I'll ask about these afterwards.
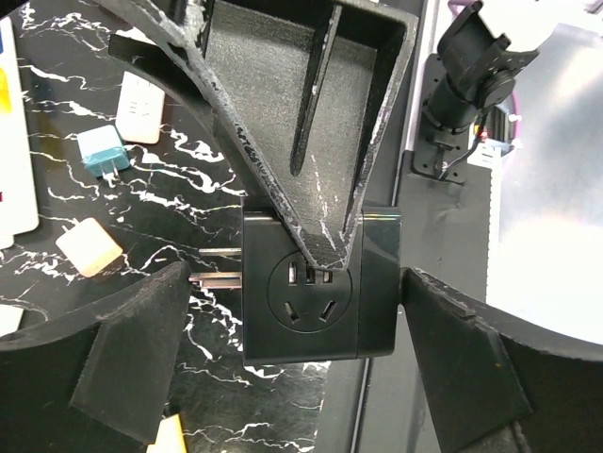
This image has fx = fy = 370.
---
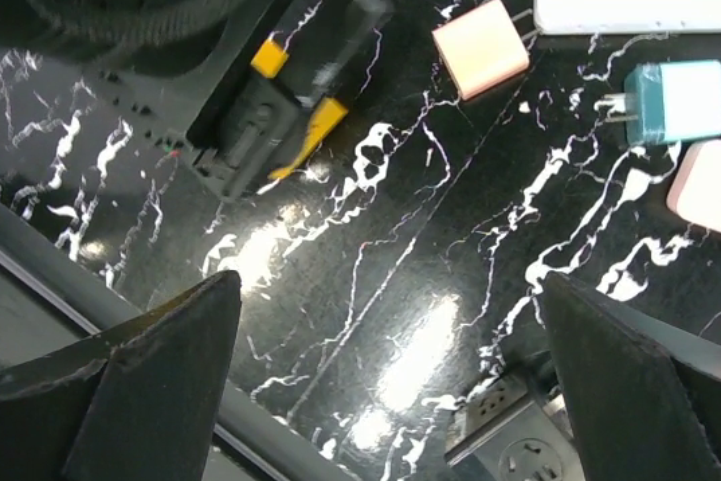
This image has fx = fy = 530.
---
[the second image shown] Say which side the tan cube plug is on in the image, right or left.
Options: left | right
right
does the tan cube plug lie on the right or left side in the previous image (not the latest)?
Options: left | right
left
